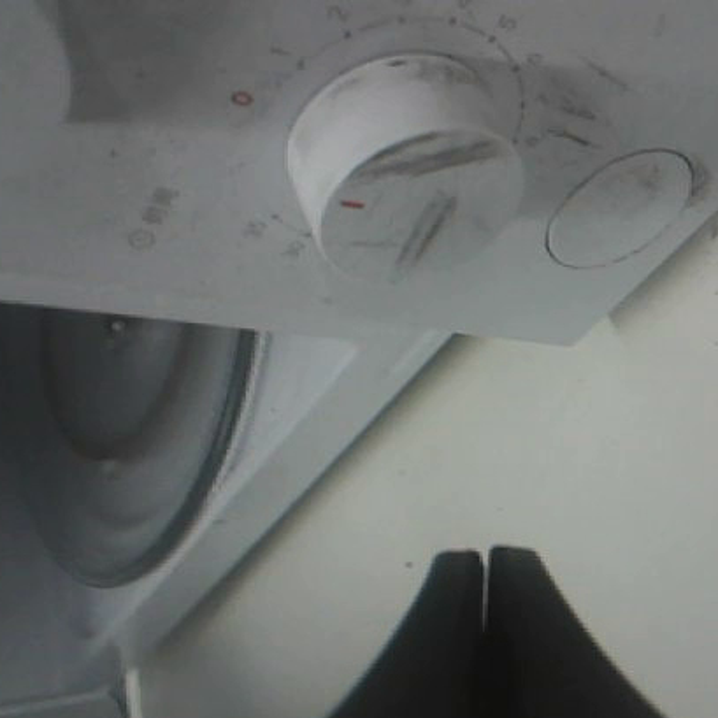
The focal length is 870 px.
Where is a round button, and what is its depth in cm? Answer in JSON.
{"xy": [638, 193], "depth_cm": 18.9}
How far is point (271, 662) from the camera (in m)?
0.371
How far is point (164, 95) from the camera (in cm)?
12.7
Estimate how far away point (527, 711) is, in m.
0.079
